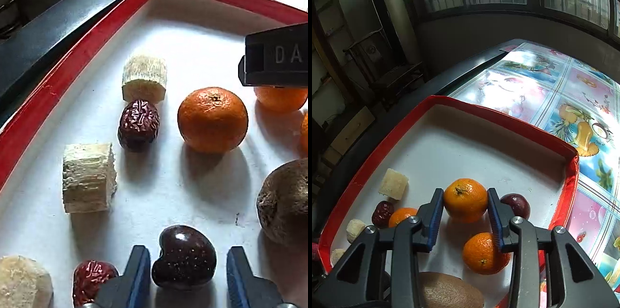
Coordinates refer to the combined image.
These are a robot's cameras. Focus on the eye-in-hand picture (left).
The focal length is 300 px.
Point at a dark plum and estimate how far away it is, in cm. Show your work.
Pixel: (185, 258)
Opposite edges: (179, 289), (192, 227)
Size in pixels = sqrt((192 - 179)**2 + (289 - 227)**2) = 63 px
Physical size ~ 2.5 cm
Distance = focal length * physical size / size in pixels = 300 * 2.5 / 63 = 11.9 cm
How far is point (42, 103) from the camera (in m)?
0.148
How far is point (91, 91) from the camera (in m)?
0.177
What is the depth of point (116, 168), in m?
0.151
